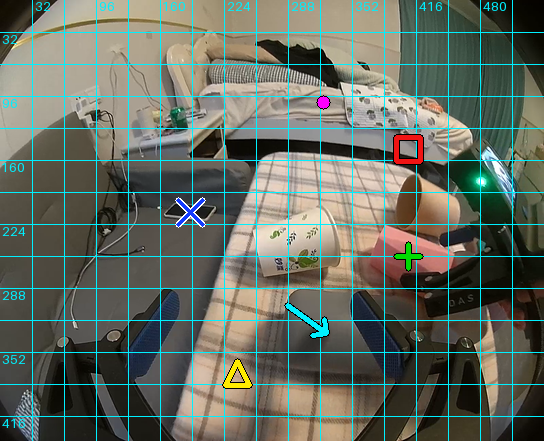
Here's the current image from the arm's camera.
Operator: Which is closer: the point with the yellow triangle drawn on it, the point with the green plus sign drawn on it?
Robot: The point with the yellow triangle drawn on it
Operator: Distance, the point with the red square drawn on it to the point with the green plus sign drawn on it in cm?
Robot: Approximately 130.8 centimetres
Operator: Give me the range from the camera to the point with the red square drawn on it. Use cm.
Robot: Approximately 105.8 centimetres
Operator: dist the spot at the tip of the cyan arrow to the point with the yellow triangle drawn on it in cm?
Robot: Approximately 9.8 centimetres
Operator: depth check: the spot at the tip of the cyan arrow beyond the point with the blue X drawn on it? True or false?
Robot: False
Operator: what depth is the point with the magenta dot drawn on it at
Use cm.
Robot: Approximately 102.2 centimetres
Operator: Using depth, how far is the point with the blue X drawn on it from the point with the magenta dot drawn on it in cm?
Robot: Approximately 99.3 centimetres
